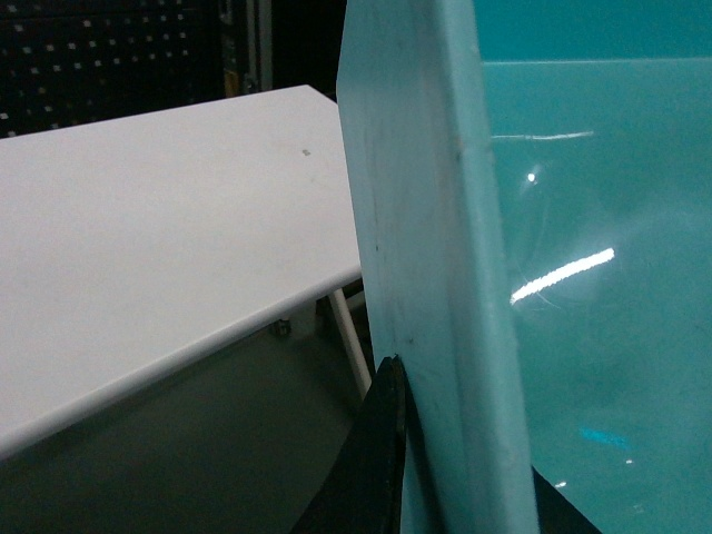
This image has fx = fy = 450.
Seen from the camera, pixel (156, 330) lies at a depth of 419mm.
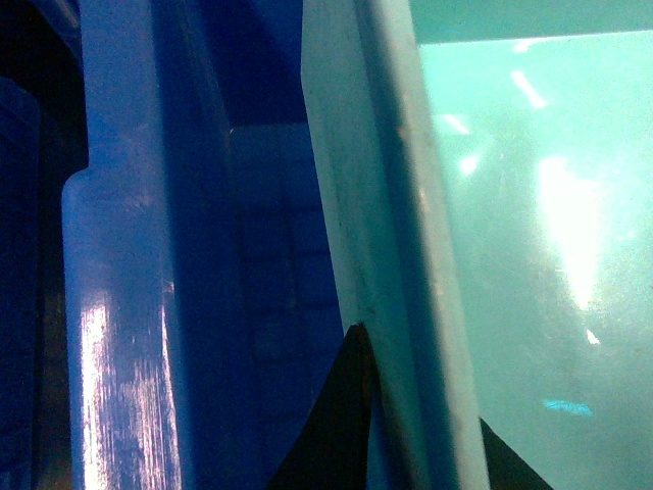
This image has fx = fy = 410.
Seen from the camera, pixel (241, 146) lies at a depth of 264mm.
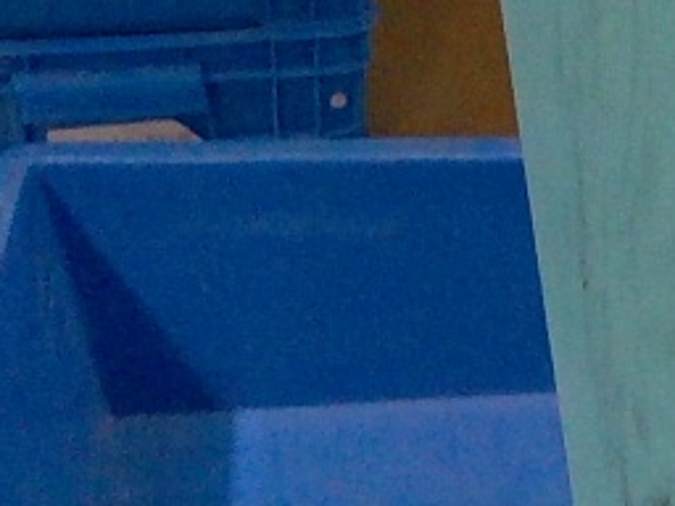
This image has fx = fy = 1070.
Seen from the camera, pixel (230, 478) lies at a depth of 574mm.
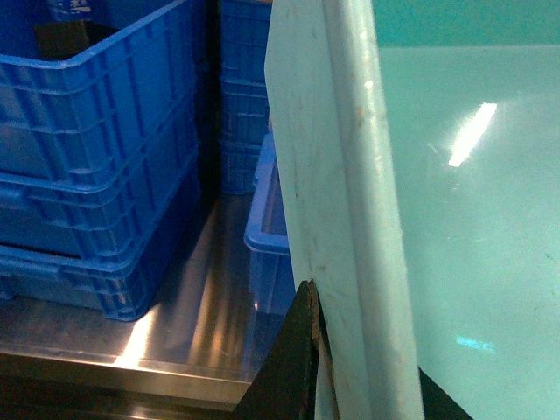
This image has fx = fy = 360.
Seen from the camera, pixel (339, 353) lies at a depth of 78mm.
